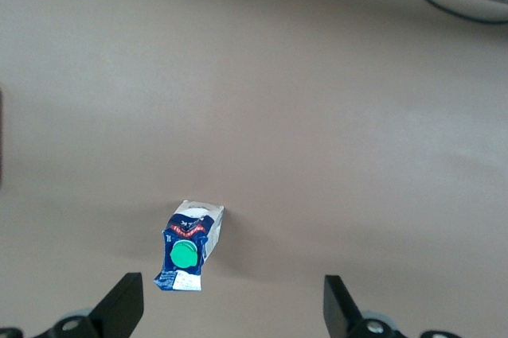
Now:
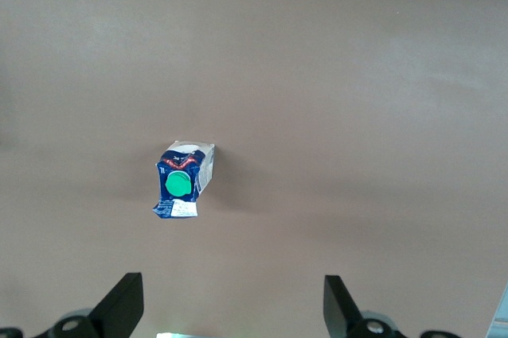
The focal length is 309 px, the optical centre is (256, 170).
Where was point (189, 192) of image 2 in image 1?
[194, 264]
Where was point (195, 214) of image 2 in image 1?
[199, 288]
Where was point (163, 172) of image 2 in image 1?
[169, 240]
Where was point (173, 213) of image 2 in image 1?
[175, 286]
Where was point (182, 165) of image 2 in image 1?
[190, 233]
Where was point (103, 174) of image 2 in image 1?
[106, 230]
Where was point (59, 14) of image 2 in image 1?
[85, 72]
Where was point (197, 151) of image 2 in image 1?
[205, 217]
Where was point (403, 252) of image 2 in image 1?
hidden
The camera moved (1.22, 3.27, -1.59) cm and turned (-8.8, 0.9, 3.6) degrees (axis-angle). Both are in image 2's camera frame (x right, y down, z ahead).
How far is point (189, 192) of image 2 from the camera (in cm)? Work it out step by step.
In image 1: (194, 264)
Lens distortion: small
Corrected for the turn = (194, 264) rotated by (8.8, -0.9, -3.6) degrees = (196, 218)
Parallax in y = 218 - 192 = 26 px
Pixels from centre = 218 - 170 = 48 px
Depth = (focal length · move down - pixels from centre · move ahead) / parallax = (309 · 3.27 - 48 · (-1.59)) / 26 = (1010.43 - (-76.32)) / 26 = 1086.75 / 26 = 41.8 cm
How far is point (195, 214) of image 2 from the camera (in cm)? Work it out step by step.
In image 1: (199, 288)
Lens distortion: small
Corrected for the turn = (199, 288) rotated by (8.8, -0.9, -3.6) degrees = (202, 240)
Parallax in y = 240 - 214 = 26 px
Pixels from centre = 240 - 170 = 70 px
Depth = (focal length · move down - pixels from centre · move ahead) / parallax = (309 · 3.27 - 70 · (-1.59)) / 26 = (1010.43 - (-111.3)) / 26 = 1121.73 / 26 = 43.1 cm
